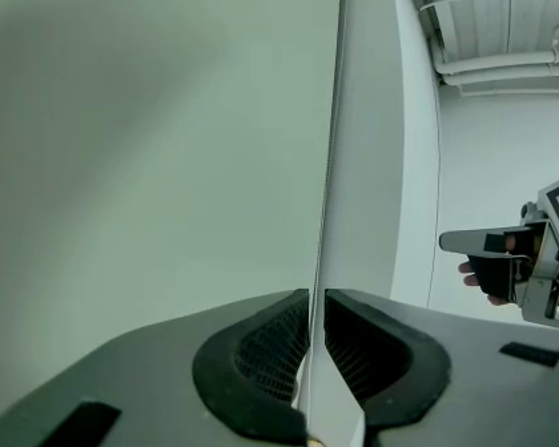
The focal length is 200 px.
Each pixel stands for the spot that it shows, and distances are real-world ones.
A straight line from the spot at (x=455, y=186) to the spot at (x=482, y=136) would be 53.3 centimeters long.
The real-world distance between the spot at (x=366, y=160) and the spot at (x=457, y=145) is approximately 160.4 centimeters.
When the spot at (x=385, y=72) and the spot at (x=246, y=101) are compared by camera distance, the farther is the spot at (x=385, y=72).
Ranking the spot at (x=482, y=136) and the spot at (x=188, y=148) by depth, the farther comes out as the spot at (x=482, y=136).
